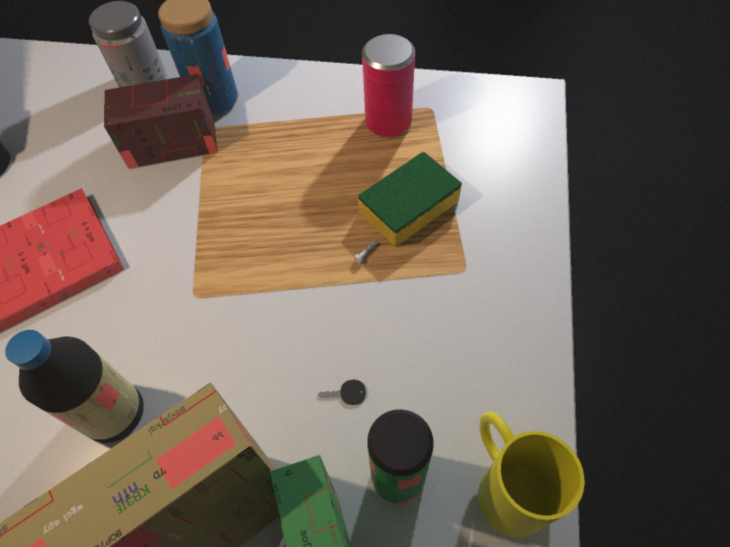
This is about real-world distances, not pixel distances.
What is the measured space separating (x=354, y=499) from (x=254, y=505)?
12.1 cm

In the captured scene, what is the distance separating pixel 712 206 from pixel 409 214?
1.39 m

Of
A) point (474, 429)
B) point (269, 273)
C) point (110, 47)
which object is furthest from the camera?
point (110, 47)

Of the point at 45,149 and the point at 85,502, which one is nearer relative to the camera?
the point at 85,502

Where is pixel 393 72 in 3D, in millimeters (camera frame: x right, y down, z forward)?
(35, -245, 705)

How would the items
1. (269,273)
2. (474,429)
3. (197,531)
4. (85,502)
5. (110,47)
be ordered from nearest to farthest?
(85,502)
(197,531)
(474,429)
(269,273)
(110,47)

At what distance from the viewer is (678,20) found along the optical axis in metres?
2.12

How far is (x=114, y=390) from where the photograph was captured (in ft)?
1.81

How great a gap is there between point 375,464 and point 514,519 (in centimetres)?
12.9

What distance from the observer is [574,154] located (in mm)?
1806

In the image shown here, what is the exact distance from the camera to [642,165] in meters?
1.77

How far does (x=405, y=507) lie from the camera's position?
0.56 m

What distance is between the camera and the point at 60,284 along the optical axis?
679 millimetres

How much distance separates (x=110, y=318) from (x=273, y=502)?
12.24 inches

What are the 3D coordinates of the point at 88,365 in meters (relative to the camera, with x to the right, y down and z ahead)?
(-0.243, 0.081, 0.509)

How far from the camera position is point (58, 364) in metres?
0.49

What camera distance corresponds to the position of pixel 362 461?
0.58 meters

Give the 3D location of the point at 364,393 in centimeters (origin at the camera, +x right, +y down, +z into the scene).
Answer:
(-0.1, 12.7, 61.5)

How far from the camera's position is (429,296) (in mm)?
675

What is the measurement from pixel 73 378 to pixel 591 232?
1.48 meters

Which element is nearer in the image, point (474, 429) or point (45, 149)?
point (474, 429)

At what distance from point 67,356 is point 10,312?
0.746ft
